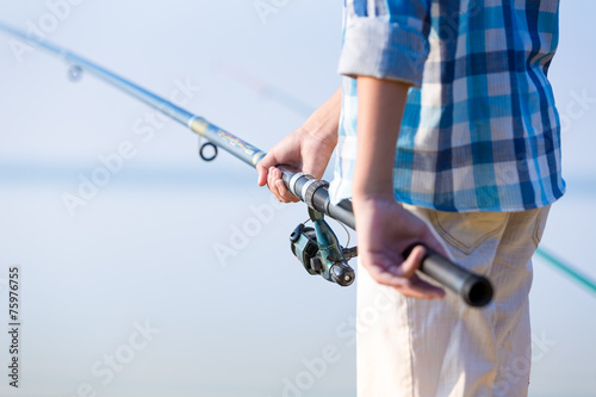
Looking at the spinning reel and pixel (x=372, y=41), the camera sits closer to pixel (x=372, y=41).
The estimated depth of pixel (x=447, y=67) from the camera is 38.6 in.
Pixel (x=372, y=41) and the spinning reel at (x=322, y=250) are 19.9 in apart.
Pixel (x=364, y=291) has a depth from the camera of 40.2 in.
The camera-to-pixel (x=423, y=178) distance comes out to 38.7 in.
